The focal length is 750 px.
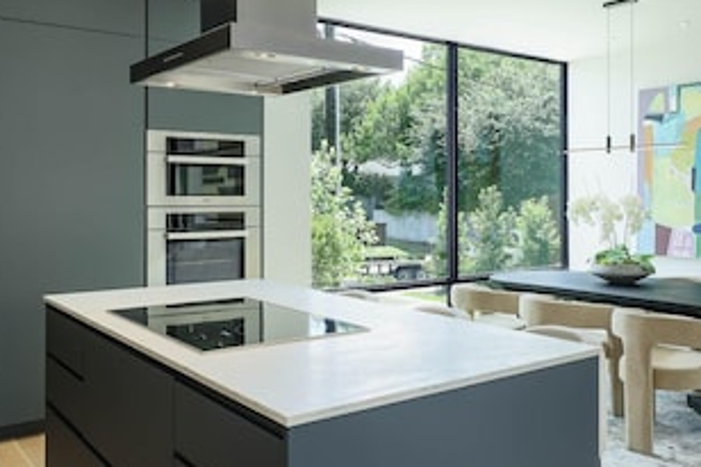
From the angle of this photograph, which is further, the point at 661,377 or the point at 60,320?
the point at 661,377

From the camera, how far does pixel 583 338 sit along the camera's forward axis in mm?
3157

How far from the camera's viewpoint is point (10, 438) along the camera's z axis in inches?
174

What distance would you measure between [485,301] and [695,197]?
2.58 m

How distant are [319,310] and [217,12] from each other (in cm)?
109

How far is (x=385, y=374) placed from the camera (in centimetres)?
170

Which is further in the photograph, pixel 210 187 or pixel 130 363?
pixel 210 187

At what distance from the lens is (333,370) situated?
178 cm

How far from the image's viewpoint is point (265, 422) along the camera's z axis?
4.86 feet

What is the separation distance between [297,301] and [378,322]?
2.07 ft

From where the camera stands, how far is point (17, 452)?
13.8 ft

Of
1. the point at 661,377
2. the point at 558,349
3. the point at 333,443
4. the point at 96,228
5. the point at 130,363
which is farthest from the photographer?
the point at 96,228

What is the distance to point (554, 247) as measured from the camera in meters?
7.31

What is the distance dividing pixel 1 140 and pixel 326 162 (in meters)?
2.16

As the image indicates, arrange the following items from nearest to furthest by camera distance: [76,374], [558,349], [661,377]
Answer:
[558,349] < [76,374] < [661,377]

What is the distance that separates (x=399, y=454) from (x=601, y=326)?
8.99ft

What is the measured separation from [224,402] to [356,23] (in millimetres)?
4669

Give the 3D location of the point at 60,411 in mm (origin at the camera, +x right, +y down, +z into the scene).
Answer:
(-1117, 699, 3044)

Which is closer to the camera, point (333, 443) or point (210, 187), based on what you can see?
point (333, 443)

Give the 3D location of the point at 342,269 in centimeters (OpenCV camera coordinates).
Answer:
(-5, 29, 580)

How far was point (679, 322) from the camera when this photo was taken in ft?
11.8

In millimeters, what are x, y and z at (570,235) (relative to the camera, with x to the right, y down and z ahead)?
(2175, 24, 7261)

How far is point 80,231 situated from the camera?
4531 mm
